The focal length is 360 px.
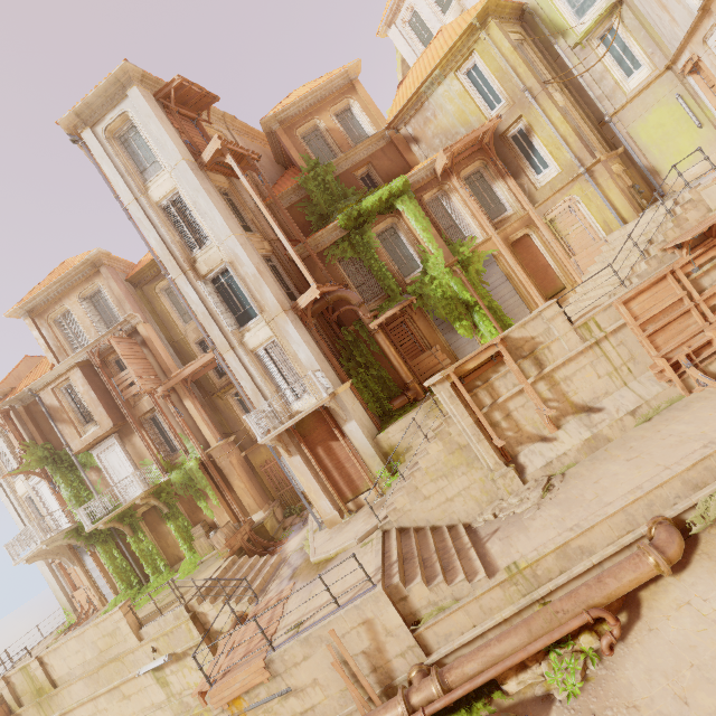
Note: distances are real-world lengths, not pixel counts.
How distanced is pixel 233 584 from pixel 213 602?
0.86 meters

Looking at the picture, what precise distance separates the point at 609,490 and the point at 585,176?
13.3 metres

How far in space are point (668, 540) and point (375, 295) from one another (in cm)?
1322

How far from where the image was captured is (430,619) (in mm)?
8852

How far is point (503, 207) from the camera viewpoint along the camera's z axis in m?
17.8

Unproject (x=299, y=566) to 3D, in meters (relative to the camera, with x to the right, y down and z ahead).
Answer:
(-2.18, 7.75, 13.30)

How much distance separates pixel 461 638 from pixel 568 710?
2.32 meters

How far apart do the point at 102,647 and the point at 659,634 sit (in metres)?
18.4

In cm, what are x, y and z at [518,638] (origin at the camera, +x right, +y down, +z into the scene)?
(356, 621, 793)

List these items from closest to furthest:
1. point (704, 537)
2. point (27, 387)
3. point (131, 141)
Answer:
point (704, 537) < point (131, 141) < point (27, 387)

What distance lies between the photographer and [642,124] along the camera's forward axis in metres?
16.3

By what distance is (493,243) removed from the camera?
56.4 ft

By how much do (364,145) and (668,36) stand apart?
13267mm

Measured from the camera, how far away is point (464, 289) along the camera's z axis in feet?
55.0

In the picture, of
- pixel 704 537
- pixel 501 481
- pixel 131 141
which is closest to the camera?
pixel 704 537

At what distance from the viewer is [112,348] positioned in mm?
19688

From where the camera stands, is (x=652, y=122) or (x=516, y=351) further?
(x=652, y=122)

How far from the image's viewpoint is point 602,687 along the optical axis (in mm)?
7078

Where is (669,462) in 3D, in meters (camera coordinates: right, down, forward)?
(7.72, 2.59, 8.87)

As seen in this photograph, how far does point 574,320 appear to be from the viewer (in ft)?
41.9

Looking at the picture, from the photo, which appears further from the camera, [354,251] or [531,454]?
[354,251]

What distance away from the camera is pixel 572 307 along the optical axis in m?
14.9

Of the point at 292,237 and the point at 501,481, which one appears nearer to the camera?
the point at 501,481
